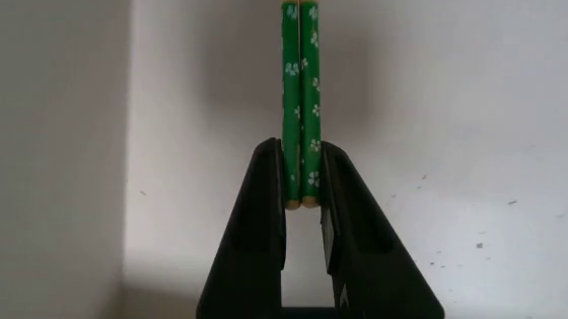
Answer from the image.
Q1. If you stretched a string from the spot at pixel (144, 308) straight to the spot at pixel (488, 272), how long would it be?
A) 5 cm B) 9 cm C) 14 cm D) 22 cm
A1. D) 22 cm

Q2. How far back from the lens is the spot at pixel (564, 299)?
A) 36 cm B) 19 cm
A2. B) 19 cm

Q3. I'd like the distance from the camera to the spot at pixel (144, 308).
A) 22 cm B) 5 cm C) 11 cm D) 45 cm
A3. A) 22 cm

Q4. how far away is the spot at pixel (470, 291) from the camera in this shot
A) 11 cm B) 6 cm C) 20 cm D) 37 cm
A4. C) 20 cm

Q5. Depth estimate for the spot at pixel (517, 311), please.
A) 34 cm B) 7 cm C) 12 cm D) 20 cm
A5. D) 20 cm

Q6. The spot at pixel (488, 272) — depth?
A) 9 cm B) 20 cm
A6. B) 20 cm

